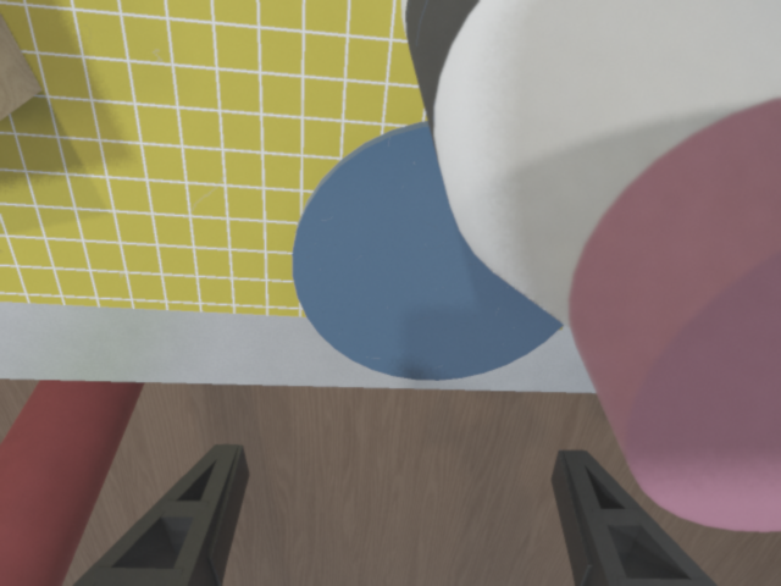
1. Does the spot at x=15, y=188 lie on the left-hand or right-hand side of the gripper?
Left
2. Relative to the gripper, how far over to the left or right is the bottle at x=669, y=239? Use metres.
0.016m right
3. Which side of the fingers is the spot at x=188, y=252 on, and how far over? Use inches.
2.5in left
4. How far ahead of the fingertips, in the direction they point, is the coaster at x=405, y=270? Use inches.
~2.7in
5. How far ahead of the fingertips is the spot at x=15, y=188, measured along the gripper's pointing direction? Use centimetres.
~6.6cm
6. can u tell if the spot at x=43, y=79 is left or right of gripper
Left
